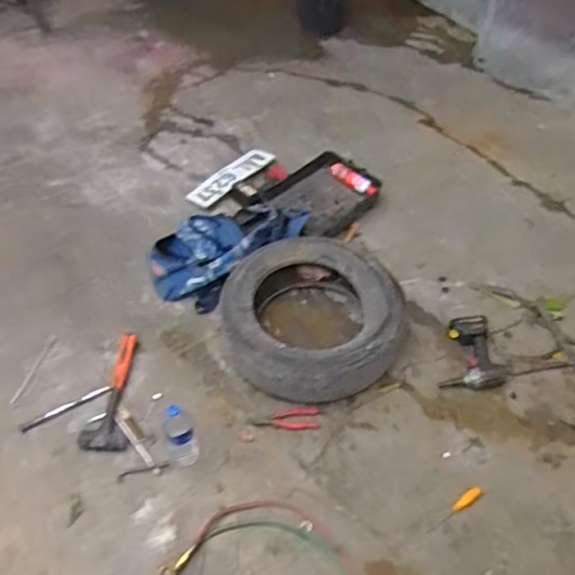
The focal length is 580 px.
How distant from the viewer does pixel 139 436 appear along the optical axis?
5.077 ft

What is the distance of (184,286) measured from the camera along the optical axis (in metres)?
1.782

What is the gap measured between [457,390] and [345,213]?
72.9 centimetres

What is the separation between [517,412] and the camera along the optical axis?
1586mm

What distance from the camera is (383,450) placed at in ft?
4.962

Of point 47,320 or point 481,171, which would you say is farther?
point 481,171

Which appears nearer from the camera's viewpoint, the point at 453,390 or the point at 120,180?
the point at 453,390

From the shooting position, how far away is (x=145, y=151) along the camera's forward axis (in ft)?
7.370

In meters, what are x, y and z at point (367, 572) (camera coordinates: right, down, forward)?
(0.190, 0.671, 1.340)

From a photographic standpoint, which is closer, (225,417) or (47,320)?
(225,417)

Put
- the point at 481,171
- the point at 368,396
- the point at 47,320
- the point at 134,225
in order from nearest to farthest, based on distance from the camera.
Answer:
the point at 368,396
the point at 47,320
the point at 134,225
the point at 481,171

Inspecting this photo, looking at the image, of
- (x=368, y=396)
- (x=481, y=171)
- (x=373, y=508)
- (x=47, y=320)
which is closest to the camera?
(x=373, y=508)

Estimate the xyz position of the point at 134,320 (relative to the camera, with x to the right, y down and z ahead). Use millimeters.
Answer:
(-467, 102, 1811)

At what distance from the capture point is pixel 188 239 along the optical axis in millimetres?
1856

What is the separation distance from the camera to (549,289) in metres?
1.839

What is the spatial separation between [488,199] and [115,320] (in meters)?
1.357

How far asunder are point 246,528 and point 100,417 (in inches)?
19.63

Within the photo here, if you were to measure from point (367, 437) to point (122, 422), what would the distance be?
2.147 ft

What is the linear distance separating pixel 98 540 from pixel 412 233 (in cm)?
134.8

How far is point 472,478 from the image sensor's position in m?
1.457

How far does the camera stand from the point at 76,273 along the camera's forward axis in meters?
1.868

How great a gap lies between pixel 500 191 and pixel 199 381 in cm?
131.0

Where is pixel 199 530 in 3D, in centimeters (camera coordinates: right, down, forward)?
(-21.0, 58.3, 138.5)
